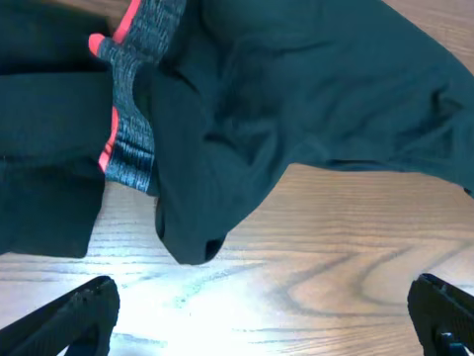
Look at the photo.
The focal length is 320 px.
<question>What does the arm have to do, in the gripper's frame, to bring its fingertips to the black cloth seen at (312, 82)? Round it.</question>
<answer>Right by 5 cm; up by 1 cm; forward by 30 cm.</answer>
